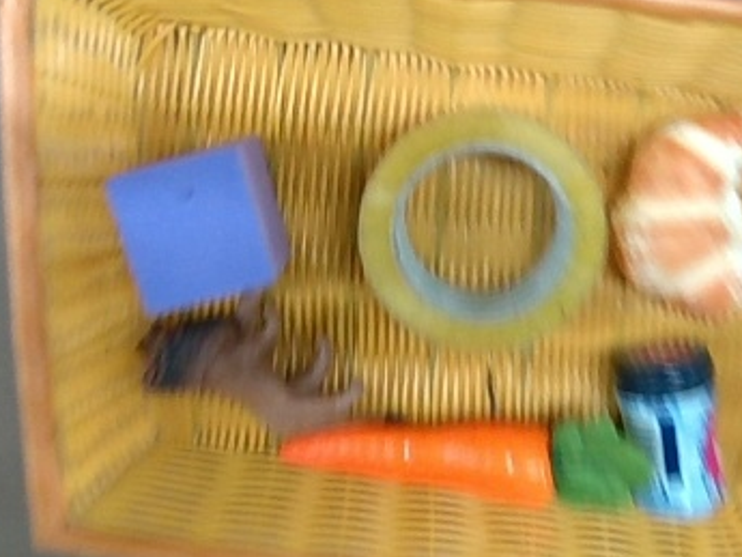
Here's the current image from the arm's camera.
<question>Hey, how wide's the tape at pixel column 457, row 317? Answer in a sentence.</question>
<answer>To fit around the tape at pixel column 457, row 317, the fingers should spread 11.1 centimeters.</answer>
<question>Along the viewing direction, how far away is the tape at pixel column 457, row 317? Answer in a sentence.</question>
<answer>The distance from the camera to the tape at pixel column 457, row 317 is 39.2 centimeters.</answer>
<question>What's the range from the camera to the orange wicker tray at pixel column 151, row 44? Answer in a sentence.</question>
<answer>The camera is separated from the orange wicker tray at pixel column 151, row 44 by 39.4 centimeters.</answer>
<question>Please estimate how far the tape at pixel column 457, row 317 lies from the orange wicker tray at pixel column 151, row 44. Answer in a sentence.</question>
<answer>The distance separating the tape at pixel column 457, row 317 and the orange wicker tray at pixel column 151, row 44 is roughly 19.4 centimeters.</answer>
